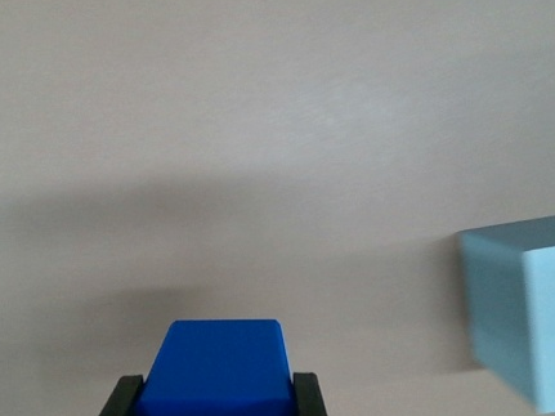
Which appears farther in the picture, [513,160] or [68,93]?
[513,160]

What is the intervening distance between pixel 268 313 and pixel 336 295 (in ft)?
0.157

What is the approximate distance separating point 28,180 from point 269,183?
157mm

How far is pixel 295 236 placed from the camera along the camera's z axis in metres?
0.332

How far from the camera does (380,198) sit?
33.4 cm

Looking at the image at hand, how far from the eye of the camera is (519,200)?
0.342 metres

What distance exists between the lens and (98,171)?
0.319m

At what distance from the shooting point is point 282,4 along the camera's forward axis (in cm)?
31.9

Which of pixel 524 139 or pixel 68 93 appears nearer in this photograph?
pixel 68 93

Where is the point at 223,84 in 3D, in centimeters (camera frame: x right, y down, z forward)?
(-3.5, -8.0, 32.0)

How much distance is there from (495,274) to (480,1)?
17.6 cm

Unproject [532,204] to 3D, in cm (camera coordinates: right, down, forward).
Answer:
(17.2, -0.3, 34.3)

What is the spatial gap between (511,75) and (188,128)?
0.707 feet

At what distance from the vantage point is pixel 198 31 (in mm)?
316

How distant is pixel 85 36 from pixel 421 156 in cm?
23.1

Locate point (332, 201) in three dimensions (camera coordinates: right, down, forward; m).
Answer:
(0.036, -0.004, 0.332)

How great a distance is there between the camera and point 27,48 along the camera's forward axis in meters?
0.308

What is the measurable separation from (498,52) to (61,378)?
14.36 inches

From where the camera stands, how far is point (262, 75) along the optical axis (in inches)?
12.67

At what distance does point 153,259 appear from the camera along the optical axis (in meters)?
0.326

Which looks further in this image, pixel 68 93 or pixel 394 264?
pixel 394 264
